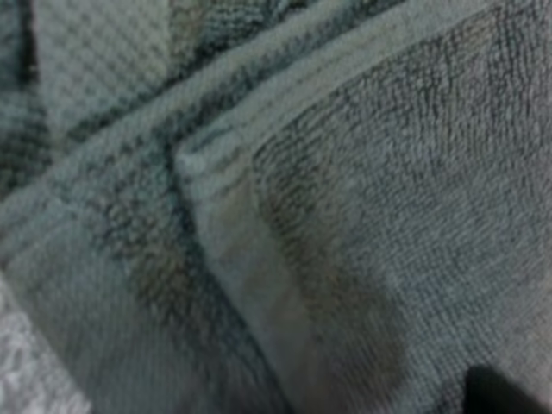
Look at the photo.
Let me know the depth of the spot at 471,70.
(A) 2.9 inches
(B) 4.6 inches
B
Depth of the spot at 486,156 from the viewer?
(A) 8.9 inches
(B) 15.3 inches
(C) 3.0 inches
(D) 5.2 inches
D
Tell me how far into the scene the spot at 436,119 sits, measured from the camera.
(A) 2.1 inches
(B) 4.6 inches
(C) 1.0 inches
B
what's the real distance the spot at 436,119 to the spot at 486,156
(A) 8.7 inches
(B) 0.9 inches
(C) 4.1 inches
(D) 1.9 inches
B
